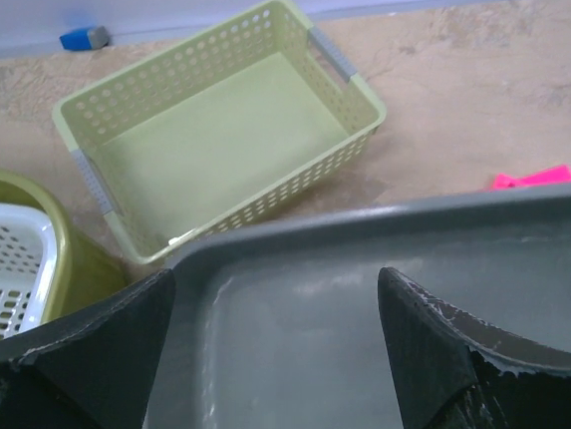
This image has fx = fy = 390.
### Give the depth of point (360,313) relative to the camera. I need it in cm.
29.5 cm

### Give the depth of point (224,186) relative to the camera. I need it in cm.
46.3 cm

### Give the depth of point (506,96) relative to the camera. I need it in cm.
50.1 cm

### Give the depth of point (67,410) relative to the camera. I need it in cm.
7.9 cm

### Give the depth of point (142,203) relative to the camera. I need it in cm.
45.7 cm

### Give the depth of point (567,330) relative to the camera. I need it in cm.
24.3 cm

